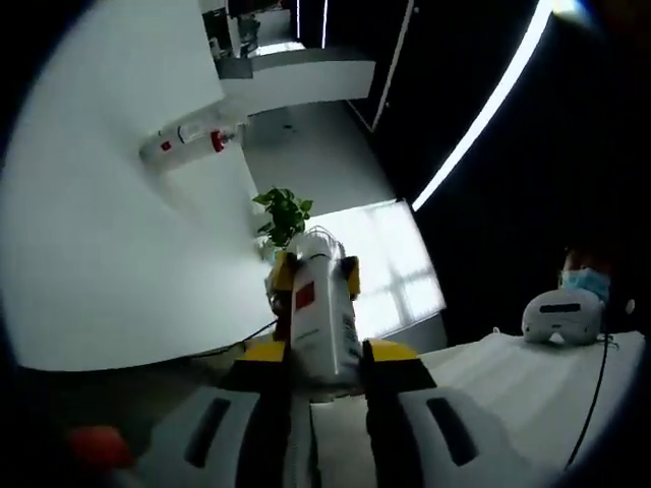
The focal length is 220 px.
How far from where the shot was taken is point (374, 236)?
2839 millimetres

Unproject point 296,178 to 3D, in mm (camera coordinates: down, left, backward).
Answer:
(-936, 461, -2921)

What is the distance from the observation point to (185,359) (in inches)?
9.68

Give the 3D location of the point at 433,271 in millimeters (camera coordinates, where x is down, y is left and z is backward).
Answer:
(391, -1496, -2798)

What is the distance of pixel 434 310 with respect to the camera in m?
2.645

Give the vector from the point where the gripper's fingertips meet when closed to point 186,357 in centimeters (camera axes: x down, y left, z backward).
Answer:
(12.9, 22.4, -12.6)

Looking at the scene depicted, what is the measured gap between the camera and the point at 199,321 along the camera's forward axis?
34.1 cm

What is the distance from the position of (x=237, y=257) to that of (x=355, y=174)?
269.0cm

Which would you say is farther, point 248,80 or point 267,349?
point 248,80

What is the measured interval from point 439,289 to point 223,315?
2982 millimetres

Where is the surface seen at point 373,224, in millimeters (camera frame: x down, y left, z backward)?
(-279, -611, -2887)

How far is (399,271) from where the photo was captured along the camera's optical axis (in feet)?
8.970

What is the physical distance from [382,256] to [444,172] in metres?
1.343

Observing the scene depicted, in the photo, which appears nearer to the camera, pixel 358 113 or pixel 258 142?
pixel 258 142

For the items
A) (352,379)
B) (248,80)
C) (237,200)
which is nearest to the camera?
(352,379)

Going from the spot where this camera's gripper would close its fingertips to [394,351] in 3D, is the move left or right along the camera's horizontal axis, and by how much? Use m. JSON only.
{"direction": "right", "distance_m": 0.033}

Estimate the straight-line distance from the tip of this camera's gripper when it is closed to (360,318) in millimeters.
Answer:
2562

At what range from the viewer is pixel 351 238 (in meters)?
2.788

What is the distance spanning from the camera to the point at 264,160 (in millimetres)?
2927

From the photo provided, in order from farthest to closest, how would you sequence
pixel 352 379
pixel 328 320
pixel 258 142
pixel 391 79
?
pixel 258 142, pixel 391 79, pixel 328 320, pixel 352 379

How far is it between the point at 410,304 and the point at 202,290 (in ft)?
8.835

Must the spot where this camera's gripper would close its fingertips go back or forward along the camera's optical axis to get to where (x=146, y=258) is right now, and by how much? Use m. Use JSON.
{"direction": "forward", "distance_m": 0.103}

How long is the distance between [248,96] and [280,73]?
1.691 feet

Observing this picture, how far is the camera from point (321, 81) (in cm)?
235.1

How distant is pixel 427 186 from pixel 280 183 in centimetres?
193.9

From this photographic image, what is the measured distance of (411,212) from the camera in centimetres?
301.4
